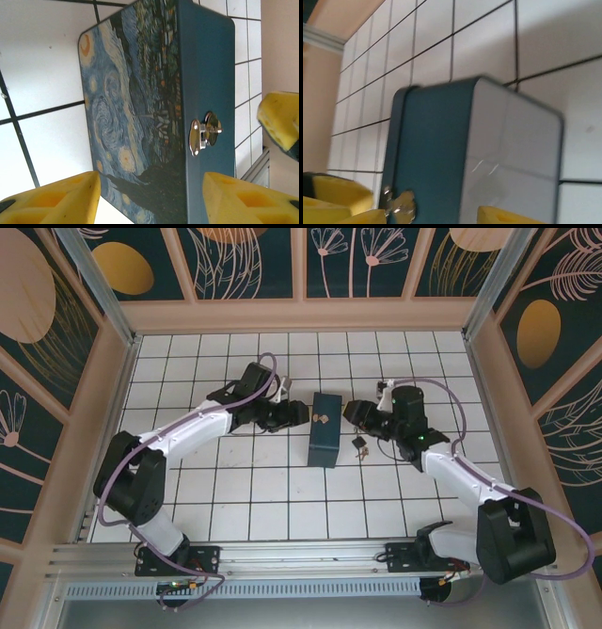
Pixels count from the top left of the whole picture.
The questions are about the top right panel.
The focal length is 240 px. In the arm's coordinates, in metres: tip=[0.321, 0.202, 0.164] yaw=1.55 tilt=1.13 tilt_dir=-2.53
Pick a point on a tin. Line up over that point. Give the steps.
Tin: at (437, 165)
Where the gripper would land: (586, 217)
Error right in the image: about -0.027 m
Error up in the image: about 0.030 m
Image right, in the arm's axes = (cos(yaw), sin(yaw)) = (cos(1.55), sin(1.55)) = (0.021, 1.000)
Image up, in the arm's axes = (-sin(yaw), cos(yaw)) = (-1.000, 0.021)
Move = error right * image right + error up * image up = -0.027 * (0.021, 1.000) + 0.030 * (-1.000, 0.021) = (-0.031, -0.026) m
New position = tip + move = (0.321, 0.202) + (-0.031, -0.026) = (0.290, 0.176) m
Length of the move = sqrt((-0.031)^2 + (-0.026)^2) = 0.040 m
Lined up already (within 0.02 m)? 0.040 >= 0.02, so no
